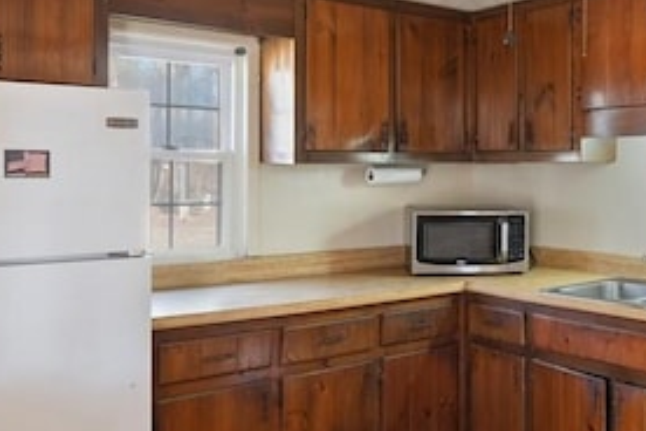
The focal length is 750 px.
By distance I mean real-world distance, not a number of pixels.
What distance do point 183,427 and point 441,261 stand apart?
4.67ft

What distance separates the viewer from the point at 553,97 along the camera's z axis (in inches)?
135

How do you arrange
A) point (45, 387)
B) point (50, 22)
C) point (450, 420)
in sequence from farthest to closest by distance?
point (450, 420) > point (50, 22) > point (45, 387)

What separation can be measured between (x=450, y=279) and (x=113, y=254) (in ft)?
5.35

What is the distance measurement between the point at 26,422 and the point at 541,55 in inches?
102

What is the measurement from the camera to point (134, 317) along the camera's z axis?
8.37 feet

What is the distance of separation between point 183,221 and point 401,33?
54.1 inches

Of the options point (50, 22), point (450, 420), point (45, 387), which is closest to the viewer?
point (45, 387)

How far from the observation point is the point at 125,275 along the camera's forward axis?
8.29 feet

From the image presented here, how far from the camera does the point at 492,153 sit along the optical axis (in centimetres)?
377

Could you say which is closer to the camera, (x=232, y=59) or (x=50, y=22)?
(x=50, y=22)

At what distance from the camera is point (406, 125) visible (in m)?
3.73

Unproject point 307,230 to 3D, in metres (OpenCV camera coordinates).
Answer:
(-0.06, 0.07, 3.79)

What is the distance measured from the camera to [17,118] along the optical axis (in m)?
2.35

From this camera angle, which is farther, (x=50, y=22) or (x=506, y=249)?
(x=506, y=249)

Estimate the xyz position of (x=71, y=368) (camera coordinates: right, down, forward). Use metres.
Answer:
(-0.74, 0.46, 2.46)

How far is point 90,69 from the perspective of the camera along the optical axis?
9.76 ft

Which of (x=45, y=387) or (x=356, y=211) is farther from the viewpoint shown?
(x=356, y=211)

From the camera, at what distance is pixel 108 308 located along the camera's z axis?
8.21 ft

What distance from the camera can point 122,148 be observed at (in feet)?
8.23

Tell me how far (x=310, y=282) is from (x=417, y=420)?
800 millimetres

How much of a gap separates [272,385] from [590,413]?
126cm

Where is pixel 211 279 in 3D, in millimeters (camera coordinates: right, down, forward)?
(-473, 281, 3493)
